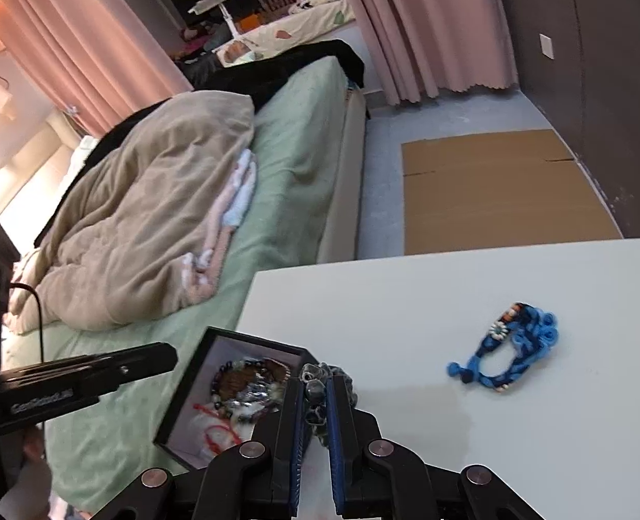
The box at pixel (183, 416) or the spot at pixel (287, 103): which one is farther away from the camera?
the spot at pixel (287, 103)
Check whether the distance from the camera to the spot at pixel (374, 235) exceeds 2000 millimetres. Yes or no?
no
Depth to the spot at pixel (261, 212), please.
485 millimetres
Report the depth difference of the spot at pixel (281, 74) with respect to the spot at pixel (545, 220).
224 millimetres
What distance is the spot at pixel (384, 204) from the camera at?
1063 millimetres
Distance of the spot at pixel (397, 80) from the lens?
1336 millimetres
